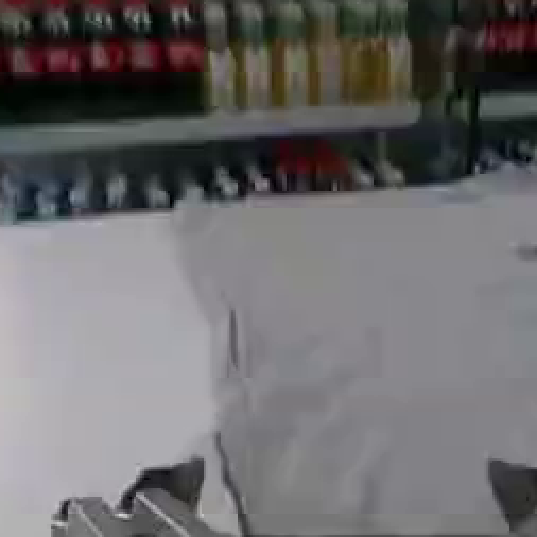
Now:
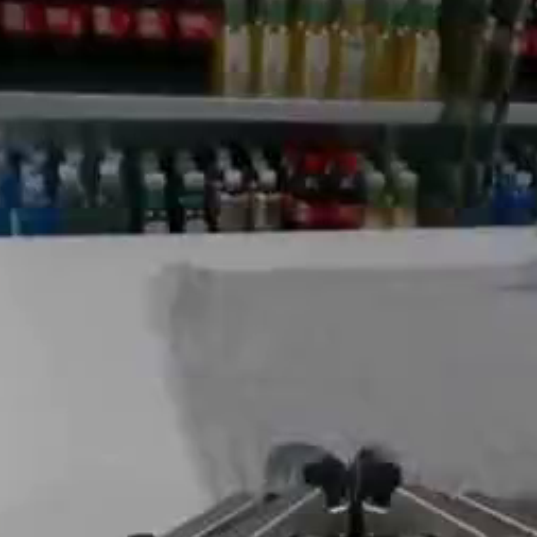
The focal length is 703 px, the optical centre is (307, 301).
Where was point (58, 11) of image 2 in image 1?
[58, 53]
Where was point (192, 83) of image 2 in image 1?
[186, 106]
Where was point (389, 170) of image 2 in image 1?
[377, 169]
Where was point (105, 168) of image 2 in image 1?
[111, 190]
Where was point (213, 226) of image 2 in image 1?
hidden
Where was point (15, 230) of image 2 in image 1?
hidden
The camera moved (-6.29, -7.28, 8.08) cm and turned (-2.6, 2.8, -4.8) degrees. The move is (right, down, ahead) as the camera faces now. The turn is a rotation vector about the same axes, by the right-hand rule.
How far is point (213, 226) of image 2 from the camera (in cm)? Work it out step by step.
Same point in image 1: hidden, so can't triangulate
Estimated depth ≈ 136.3 cm
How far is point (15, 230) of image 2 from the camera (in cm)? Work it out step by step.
Same point in image 1: hidden, so can't triangulate
Estimated depth ≈ 126.2 cm
